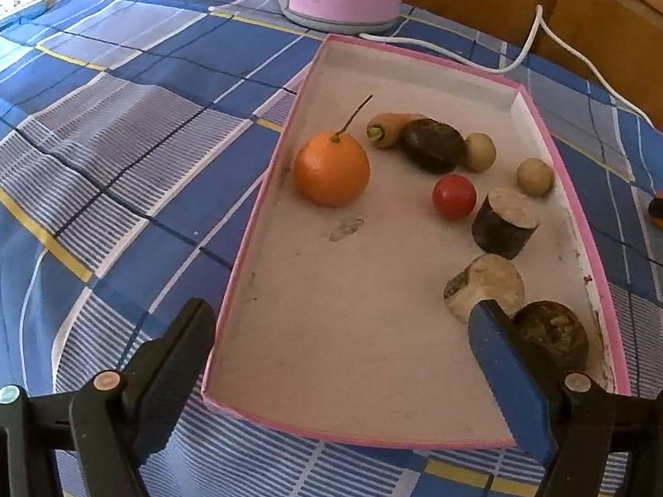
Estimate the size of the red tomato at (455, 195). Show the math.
Actual span ≈ 2.5 cm
Opposite edges: (434, 206), (474, 186)
Span in pixels = √((474 − 434)² + (206 − 186)²) = 45 px
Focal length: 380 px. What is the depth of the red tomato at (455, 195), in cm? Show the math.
Distance from the camera = focal length × actual span ÷ span in pixels = 380 × 2.5 ÷ 45 = 21.1 cm
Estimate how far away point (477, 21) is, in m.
0.48
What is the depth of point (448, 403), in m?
0.14
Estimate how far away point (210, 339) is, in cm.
10.0
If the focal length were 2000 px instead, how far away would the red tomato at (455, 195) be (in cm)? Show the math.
Distance from the camera = focal length × actual span ÷ span in pixels = 2000 × 2.5 ÷ 45 = 111.1 cm
